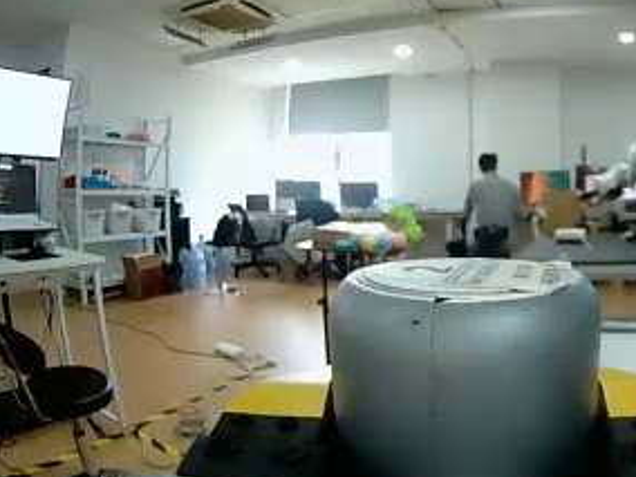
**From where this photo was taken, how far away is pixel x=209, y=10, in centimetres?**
382.7 cm

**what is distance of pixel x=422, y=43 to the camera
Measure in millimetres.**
4397 mm

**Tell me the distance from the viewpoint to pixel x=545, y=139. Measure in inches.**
170.3 in

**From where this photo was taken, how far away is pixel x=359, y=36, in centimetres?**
429.8 cm

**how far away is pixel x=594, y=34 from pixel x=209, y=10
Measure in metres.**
3.594 m

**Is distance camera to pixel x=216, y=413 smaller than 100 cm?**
No

